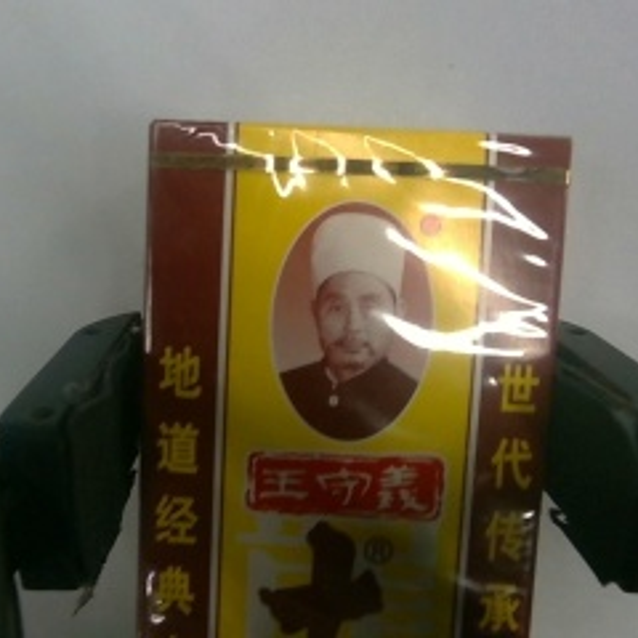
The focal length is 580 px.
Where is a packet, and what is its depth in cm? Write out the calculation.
Position in the image: (357, 245)
Edges: (146, 378), (550, 394)
Apparent size = √((550 - 146)² + (394 - 378)²) = 404 px
Actual size ≈ 5.1 cm
Distance = focal length · actual size / apparent size = 580 · 5.1 / 404 = 7.3 cm
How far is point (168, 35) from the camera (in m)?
0.103
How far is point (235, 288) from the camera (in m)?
0.071
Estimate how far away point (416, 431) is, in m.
0.072
